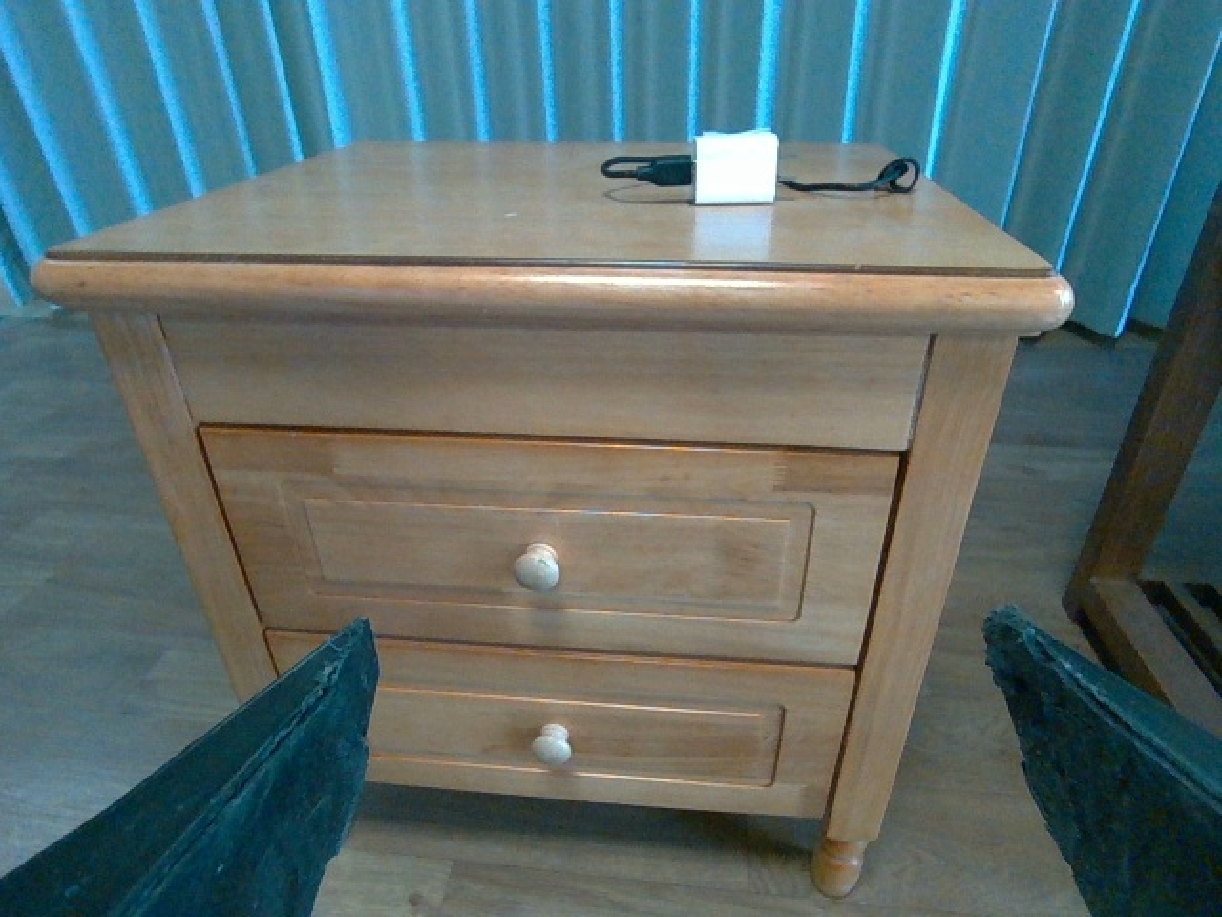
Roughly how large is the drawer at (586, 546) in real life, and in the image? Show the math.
True size: about 37.1 cm
Endpoints: (231, 529), (877, 560)
Size in the image = sqrt((877 - 231)^2 + (560 - 529)^2) = 647 px
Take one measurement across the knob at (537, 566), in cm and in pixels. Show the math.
True size: about 2.7 cm
Endpoints: (537, 543), (537, 591)
Size in the image = 591 - 543 = 48 px
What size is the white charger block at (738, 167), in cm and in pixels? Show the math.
True size: about 4.6 cm
Endpoints: (695, 167), (776, 167)
Size in the image = 776 - 695 = 81 px
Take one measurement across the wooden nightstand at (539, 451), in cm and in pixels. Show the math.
True size: about 45.7 cm
Endpoints: (101, 341), (955, 557)
Size in the image = sqrt((955 - 101)^2 + (557 - 341)^2) = 881 px
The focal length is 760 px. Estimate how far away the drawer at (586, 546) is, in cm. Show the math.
Distance = focal length * true size / size in the image = 760 * 37.1 / 647 = 43.6 cm
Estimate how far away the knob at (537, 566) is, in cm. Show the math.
Distance = focal length * true size / size in the image = 760 * 2.7 / 48 = 42.8 cm
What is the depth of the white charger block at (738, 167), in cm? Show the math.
Distance = focal length * true size / size in the image = 760 * 4.6 / 81 = 43.2 cm
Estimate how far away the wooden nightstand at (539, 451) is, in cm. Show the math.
Distance = focal length * true size / size in the image = 760 * 45.7 / 881 = 39.4 cm
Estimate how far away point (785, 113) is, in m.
1.471
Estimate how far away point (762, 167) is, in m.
0.429
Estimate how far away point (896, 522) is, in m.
0.394
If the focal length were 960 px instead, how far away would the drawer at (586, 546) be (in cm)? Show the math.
Distance = focal length * true size / size in the image = 960 * 37.1 / 647 = 55.0 cm
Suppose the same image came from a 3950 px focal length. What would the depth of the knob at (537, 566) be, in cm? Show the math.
Distance = focal length * true size / size in the image = 3950 * 2.7 / 48 = 222.2 cm
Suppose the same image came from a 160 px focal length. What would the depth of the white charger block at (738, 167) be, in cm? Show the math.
Distance = focal length * true size / size in the image = 160 * 4.6 / 81 = 9.1 cm
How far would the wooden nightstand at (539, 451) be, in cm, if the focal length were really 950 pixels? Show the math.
Distance = focal length * true size / size in the image = 950 * 45.7 / 881 = 49.3 cm
